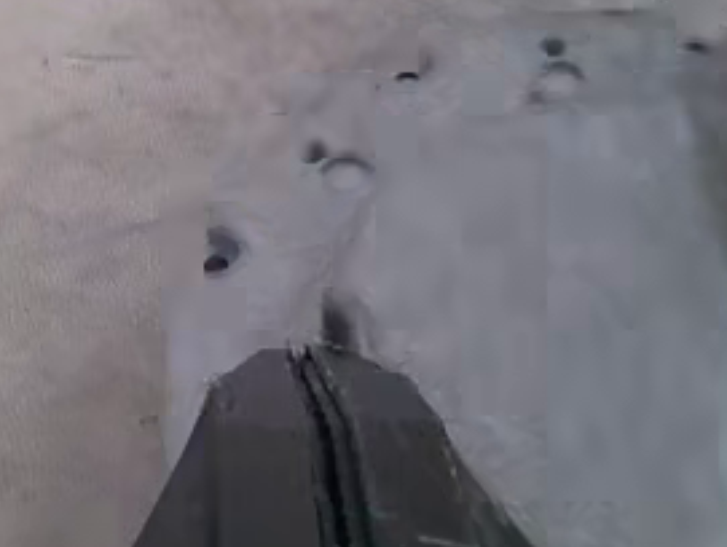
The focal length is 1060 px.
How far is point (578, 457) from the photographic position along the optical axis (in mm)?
96

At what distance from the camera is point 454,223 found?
0.372 ft

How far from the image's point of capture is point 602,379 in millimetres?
102

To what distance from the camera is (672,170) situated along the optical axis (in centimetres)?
11.7

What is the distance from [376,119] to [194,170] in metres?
0.042

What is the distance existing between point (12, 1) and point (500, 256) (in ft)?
0.409

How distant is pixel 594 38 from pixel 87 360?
0.262 feet

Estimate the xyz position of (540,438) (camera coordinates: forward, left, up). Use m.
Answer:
(0.097, -0.015, -0.015)

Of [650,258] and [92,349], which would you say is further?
[92,349]

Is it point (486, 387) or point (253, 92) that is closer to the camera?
point (486, 387)

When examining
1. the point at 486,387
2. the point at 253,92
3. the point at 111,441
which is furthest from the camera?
the point at 253,92

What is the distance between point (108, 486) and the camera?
0.405 ft

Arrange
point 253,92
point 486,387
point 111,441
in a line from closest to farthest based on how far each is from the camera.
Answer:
point 486,387 < point 111,441 < point 253,92

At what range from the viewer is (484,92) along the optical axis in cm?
13.0

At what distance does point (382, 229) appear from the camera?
0.113 metres

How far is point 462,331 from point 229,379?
0.090 feet

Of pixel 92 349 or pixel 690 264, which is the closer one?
pixel 690 264

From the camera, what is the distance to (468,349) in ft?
0.339

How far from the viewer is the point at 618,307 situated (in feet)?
0.349

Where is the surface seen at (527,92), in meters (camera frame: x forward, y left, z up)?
(0.129, -0.019, 0.022)

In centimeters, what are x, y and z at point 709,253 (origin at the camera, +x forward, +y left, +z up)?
(11.1, -3.4, 0.2)

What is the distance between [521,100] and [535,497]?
2.05 inches
